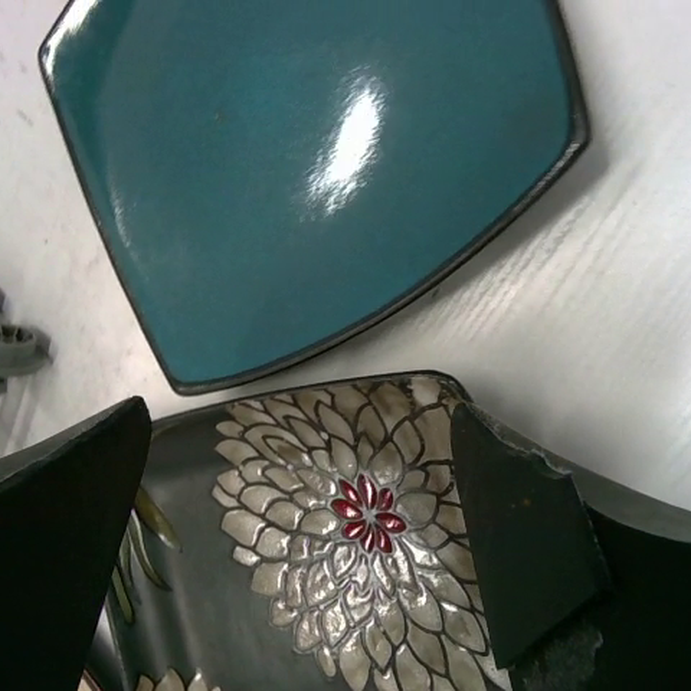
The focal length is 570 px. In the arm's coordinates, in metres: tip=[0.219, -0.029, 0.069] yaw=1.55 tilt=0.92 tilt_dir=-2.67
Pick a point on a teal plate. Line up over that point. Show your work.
Teal plate: pixel (308, 173)
Going straight down, the gripper lands at: (361, 396)
Offset right in the picture ~ -0.029 m
Offset up in the picture ~ 0.074 m
Picture right, in the arm's axes = (cos(yaw), sin(yaw)) = (cos(1.55), sin(1.55)) = (0.021, 1.000)
Picture up, in the arm's axes = (-sin(yaw), cos(yaw)) = (-1.000, 0.021)
Move = offset right * picture right + offset up * picture up = -0.029 * (0.021, 1.000) + 0.074 * (-1.000, 0.021) = (-0.075, -0.027) m
Goal = tip + move = (0.219, -0.029) + (-0.075, -0.027) = (0.144, -0.056) m
Distance to move = sqrt((-0.075)**2 + (-0.027)**2) = 0.080 m
Lined up already (within 0.02 m)? 0.080 >= 0.02, so no
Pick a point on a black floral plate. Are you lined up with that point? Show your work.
Black floral plate: pixel (351, 562)
Going straight down, the gripper lands at: (361, 396)
Offset right in the picture ~ -0.012 m
Offset up in the picture ~ -0.065 m
Picture right, in the arm's axes = (cos(yaw), sin(yaw)) = (cos(1.55), sin(1.55)) = (0.021, 1.000)
Picture up, in the arm's axes = (-sin(yaw), cos(yaw)) = (-1.000, 0.021)
Move = offset right * picture right + offset up * picture up = -0.012 * (0.021, 1.000) + (-0.065) * (-1.000, 0.021) = (0.065, -0.013) m
Goal = tip + move = (0.219, -0.029) + (0.065, -0.013) = (0.284, -0.042) m
Distance to move = sqrt(0.065**2 + (-0.013)**2) = 0.066 m
Lined up (within 0.02 m)? 0.066 >= 0.02, so no
